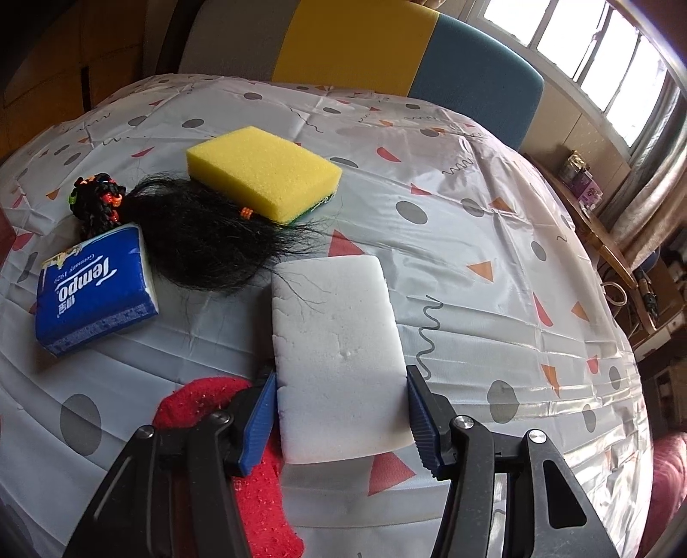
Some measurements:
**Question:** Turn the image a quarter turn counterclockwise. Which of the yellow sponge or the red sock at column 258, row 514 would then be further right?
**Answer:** the red sock

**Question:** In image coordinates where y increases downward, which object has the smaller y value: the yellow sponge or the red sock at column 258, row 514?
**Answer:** the yellow sponge

